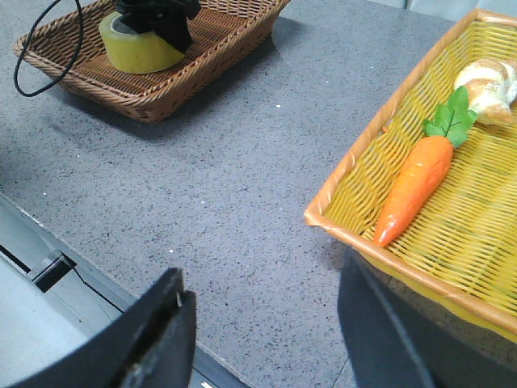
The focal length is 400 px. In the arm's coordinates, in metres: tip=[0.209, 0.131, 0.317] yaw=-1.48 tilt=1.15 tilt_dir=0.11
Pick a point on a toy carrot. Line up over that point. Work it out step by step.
Toy carrot: pixel (426, 166)
Going straight down, the gripper lands: below the picture
Error right in the picture ~ 0.147 m
Error up in the picture ~ 0.216 m
Picture right, in the arm's axes = (cos(yaw), sin(yaw)) = (cos(-1.48), sin(-1.48)) = (0.091, -0.996)
Picture up, in the arm's axes = (-sin(yaw), cos(yaw)) = (0.996, 0.091)
Move = error right * picture right + error up * picture up = 0.147 * (0.091, -0.996) + 0.216 * (0.996, 0.091) = (0.229, -0.127) m
Target = tip + move = (0.209, 0.131) + (0.229, -0.127) = (0.438, 0.004) m
Length of the move = sqrt(0.229**2 + (-0.127)**2) = 0.262 m
Already lined up (within 0.02 m)? 0.262 >= 0.02, so no
